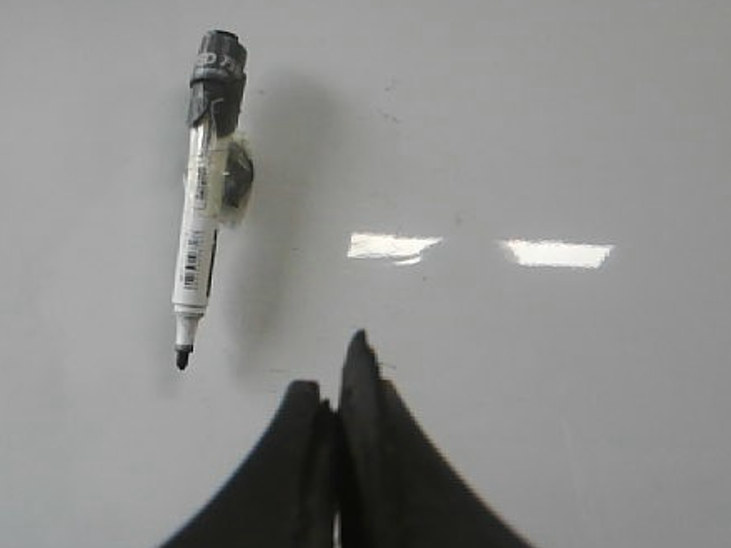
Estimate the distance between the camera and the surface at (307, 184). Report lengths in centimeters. I'd estimate 35.5 cm.
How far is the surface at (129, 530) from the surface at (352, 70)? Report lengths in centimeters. 21.8 cm or so.
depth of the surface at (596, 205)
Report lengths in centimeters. Roughly 36.4 cm from the viewpoint.
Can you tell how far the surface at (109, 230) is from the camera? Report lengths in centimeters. About 34.6 cm from the camera.
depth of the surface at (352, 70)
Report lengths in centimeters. 35.8 cm or so.
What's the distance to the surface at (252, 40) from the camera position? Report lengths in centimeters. Around 35.4 cm.
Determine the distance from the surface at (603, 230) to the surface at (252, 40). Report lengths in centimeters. roughly 17.6 cm
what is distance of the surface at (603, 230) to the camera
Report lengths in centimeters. Its depth is about 36.3 cm.
